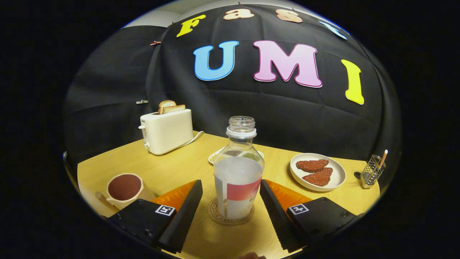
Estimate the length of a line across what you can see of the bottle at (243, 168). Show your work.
Actual size: about 5.1 cm
Opposite edges: (214, 170), (264, 167)
Size in pixels = sqrt((264 - 214)^2 + (170 - 167)^2) = 50 px
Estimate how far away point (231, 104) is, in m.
0.59
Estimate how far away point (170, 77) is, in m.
0.70
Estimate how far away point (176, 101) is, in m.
0.73
